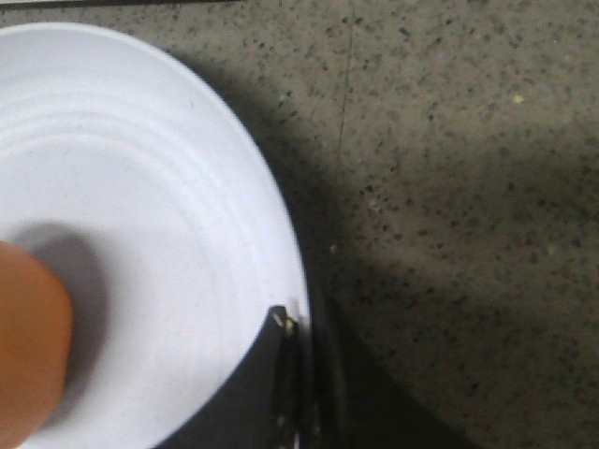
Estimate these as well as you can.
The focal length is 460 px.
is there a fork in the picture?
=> no, there's no fork in view.
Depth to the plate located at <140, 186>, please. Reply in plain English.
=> The distance from the camera to the plate located at <140, 186> is 16.5 cm.
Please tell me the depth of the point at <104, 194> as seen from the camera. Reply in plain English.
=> The camera is separated from the point at <104, 194> by 16.9 cm.
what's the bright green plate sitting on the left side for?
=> the plate on the left is actually white, not bright green, and it has an orange-coloured item on it.
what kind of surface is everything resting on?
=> it's a speckled brownish-grey surface that looks like stone.
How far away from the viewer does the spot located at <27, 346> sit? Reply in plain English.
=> The camera is separated from the spot located at <27, 346> by 13.2 cm.
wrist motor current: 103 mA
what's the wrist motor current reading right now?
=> the wrist motor current is 103 mA.
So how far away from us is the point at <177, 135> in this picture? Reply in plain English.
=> The camera depth at the point at <177, 135> is 15.6 cm.
